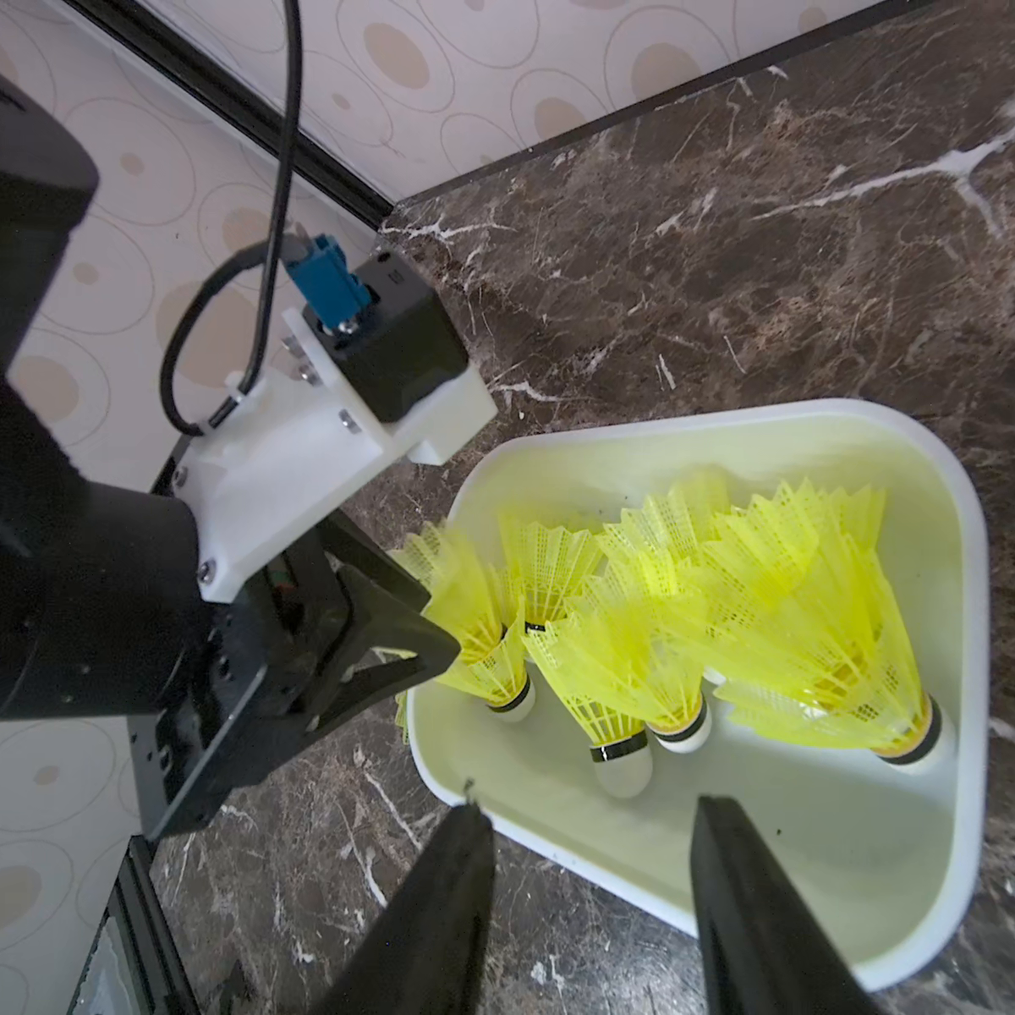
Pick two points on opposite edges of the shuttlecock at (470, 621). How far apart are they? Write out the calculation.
True span ≈ 10.4 cm
Edge pixels: (435, 526), (507, 720)
Span in the image = √((507 - 435)² + (720 - 526)²) = 207 px
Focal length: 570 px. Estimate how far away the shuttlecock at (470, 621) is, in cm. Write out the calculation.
Depth = focal length · true span / span in the image = 570 · 10.4 / 207 = 28.6 cm
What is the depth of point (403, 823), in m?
0.363
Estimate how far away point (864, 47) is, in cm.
30.6
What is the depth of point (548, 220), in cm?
45.0
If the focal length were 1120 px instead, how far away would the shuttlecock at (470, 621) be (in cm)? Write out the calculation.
Depth = focal length · true span / span in the image = 1120 · 10.4 / 207 = 56.3 cm
